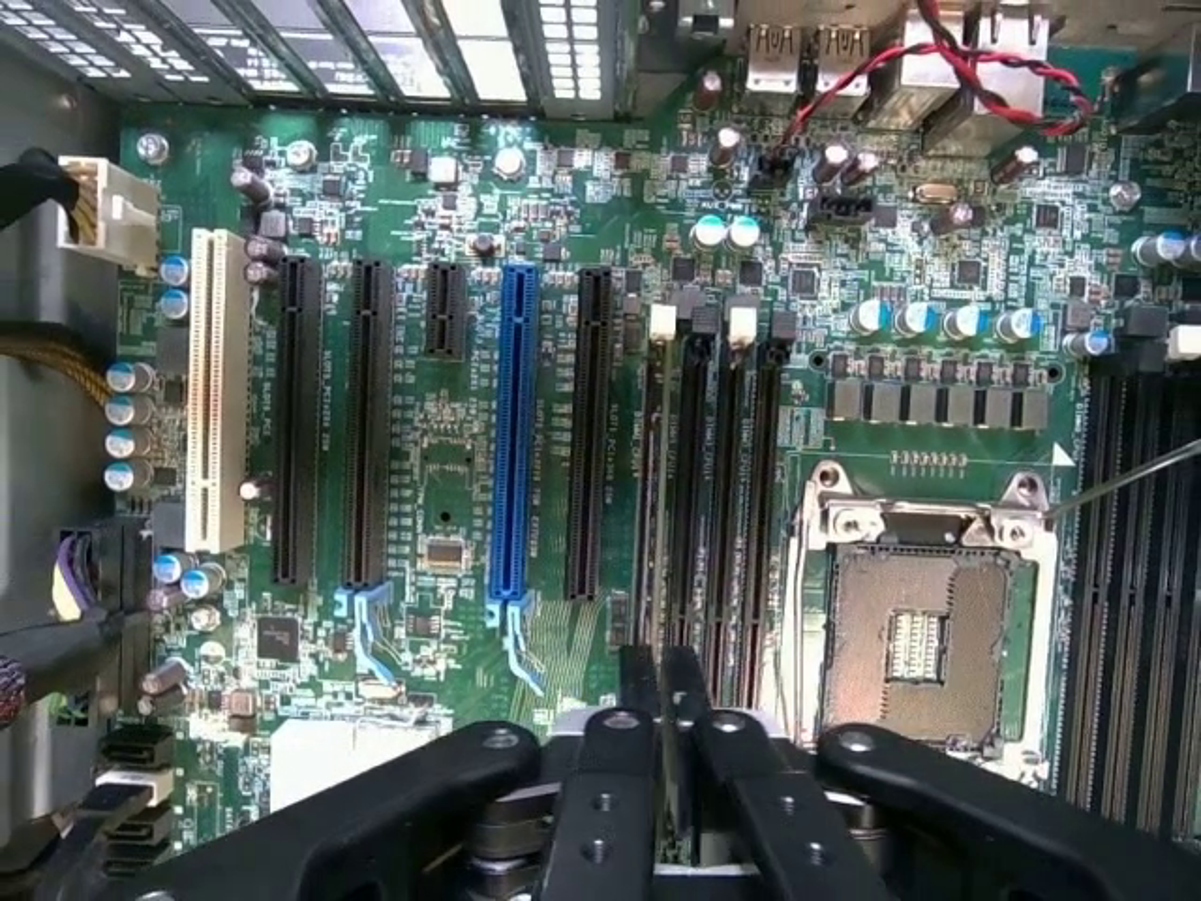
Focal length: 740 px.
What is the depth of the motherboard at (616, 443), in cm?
20.7
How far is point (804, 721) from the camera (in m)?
0.21
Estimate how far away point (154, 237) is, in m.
0.20
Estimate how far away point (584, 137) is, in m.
0.20
